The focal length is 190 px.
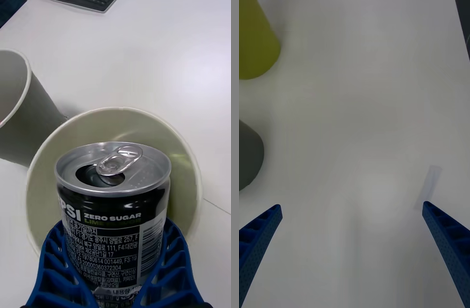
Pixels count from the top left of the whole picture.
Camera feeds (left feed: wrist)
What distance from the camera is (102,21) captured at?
0.674 meters

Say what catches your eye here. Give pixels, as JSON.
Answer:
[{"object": "can", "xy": [113, 204]}]

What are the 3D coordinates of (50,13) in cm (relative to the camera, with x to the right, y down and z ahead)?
(-25.9, -58.8, 77.1)

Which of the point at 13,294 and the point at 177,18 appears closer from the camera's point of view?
the point at 13,294

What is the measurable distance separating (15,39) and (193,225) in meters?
0.920

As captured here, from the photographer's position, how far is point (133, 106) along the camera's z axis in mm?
505

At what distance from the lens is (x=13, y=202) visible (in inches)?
19.23

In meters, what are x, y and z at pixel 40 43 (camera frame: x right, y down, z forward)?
(-0.276, -0.424, 0.708)

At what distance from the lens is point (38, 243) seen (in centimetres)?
21.4

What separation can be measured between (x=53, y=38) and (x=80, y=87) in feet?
0.955

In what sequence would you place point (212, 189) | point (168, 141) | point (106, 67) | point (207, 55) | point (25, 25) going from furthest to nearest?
point (25, 25), point (106, 67), point (207, 55), point (212, 189), point (168, 141)

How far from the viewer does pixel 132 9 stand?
0.665 metres

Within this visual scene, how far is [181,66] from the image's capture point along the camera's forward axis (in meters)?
0.519

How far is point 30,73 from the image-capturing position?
0.324 meters

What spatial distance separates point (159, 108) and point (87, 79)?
0.807ft

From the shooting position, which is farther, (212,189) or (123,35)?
(123,35)

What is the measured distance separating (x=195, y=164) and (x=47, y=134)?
0.301 meters

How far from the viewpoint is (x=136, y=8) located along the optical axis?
2.166 ft
